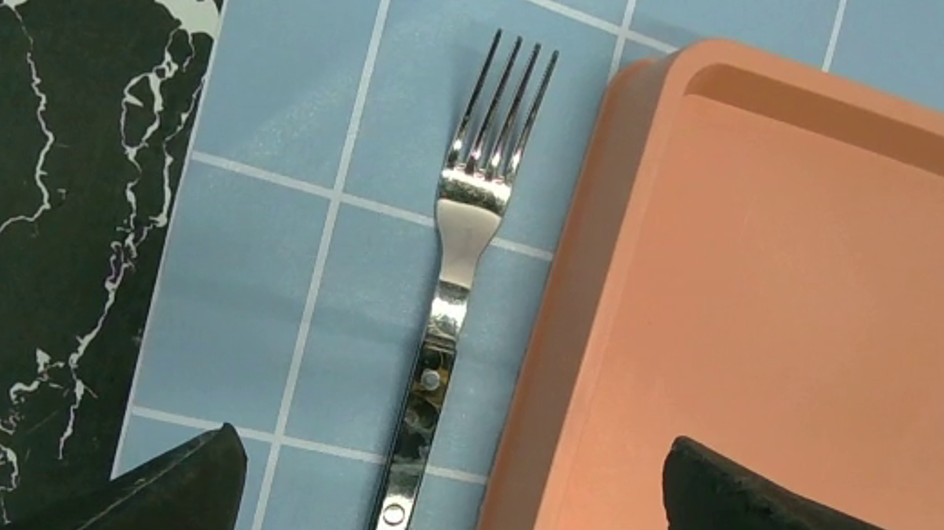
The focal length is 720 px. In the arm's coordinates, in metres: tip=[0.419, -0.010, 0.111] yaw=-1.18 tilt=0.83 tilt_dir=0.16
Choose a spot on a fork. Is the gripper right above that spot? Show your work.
Fork: pixel (480, 169)
Spot straight below the gripper: (387, 398)
Offset right in the picture ≈ 0.031 m
Offset up in the picture ≈ 0.076 m
Picture right, in the arm's axes = (cos(yaw), sin(yaw)) = (cos(-1.18), sin(-1.18)) = (0.381, -0.925)
Picture up, in the arm's axes = (-sin(yaw), cos(yaw)) = (0.925, 0.381)
Move = offset right · picture right + offset up · picture up = 0.031 · (0.381, -0.925) + 0.076 · (0.925, 0.381) = (0.082, 0.000) m
Goal = tip + move = (0.419, -0.010) + (0.082, 0.000) = (0.501, -0.010) m
Distance to move = √(0.082² + 0.000²) = 0.082 m
Lined up (within 0.02 m)? 0.082 ≥ 0.02, so no
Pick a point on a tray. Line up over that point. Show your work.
Tray: pixel (799, 284)
Spot straight below the gripper: (387, 398)
Offset right in the picture ≈ 0.146 m
Offset up in the picture ≈ 0.039 m
Picture right, in the arm's axes = (cos(yaw), sin(yaw)) = (cos(-1.18), sin(-1.18)) = (0.381, -0.925)
Picture up, in the arm's axes = (-sin(yaw), cos(yaw)) = (0.925, 0.381)
Move = offset right · picture right + offset up · picture up = 0.146 · (0.381, -0.925) + 0.039 · (0.925, 0.381) = (0.092, -0.120) m
Goal = tip + move = (0.419, -0.010) + (0.092, -0.120) = (0.511, -0.130) m
Distance to move = √(0.092² + (-0.120)²) = 0.151 m
Lined up before moving (within 0.02 m)? 0.151 ≥ 0.02, so no
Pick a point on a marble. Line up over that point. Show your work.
Marble: pixel (53, 51)
Spot straight below the gripper: (387, 398)
Offset right in the picture ≈ -0.099 m
Offset up in the picture ≈ 0.107 m
Picture right, in the arm's axes = (cos(yaw), sin(yaw)) = (cos(-1.18), sin(-1.18)) = (0.381, -0.925)
Picture up, in the arm's axes = (-sin(yaw), cos(yaw)) = (0.925, 0.381)
Move = offset right · picture right + offset up · picture up = -0.099 · (0.381, -0.925) + 0.107 · (0.925, 0.381) = (0.061, 0.132) m
Goal = tip + move = (0.419, -0.010) + (0.061, 0.132) = (0.480, 0.122) m
Distance to move = √(0.061² + 0.132²) = 0.145 m
Lined up before moving (within 0.02 m)? 0.145 ≥ 0.02, so no
